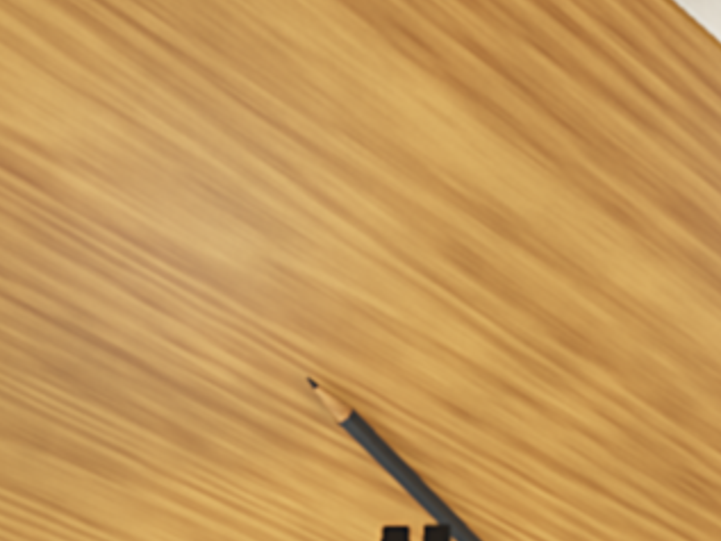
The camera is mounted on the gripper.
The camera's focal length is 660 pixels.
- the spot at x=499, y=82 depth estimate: 6.7 inches
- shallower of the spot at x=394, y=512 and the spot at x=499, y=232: The spot at x=499, y=232
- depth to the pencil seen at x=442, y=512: 8.1 inches
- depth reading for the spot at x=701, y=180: 6.7 inches
